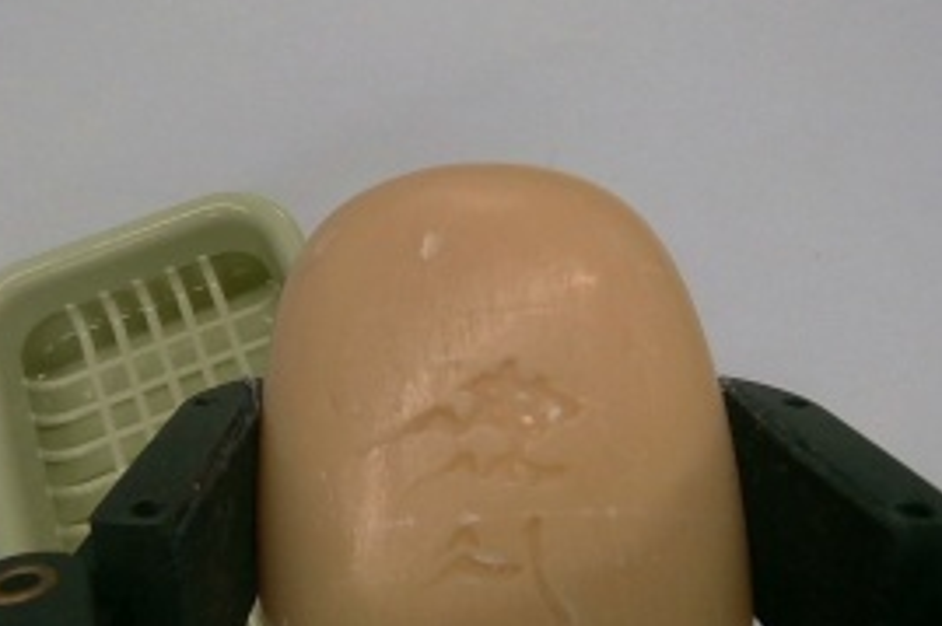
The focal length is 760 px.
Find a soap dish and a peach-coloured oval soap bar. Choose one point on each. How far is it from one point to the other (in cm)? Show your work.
Soap dish: pixel (124, 323), depth ≈ 19.6 cm
Peach-coloured oval soap bar: pixel (506, 575), depth ≈ 7.3 cm
Difference across the image ≈ 9.0 cm
Depth difference = 19.6 - 7.3 = 12.3 cm
Straight-line distance = sqrt(difference across the image^2 + depth difference^2) = sqrt(9.0^2 + 12.3^2) = 15.2 cm
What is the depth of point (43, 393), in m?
0.19
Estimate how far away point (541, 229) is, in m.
0.09
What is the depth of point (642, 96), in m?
0.24
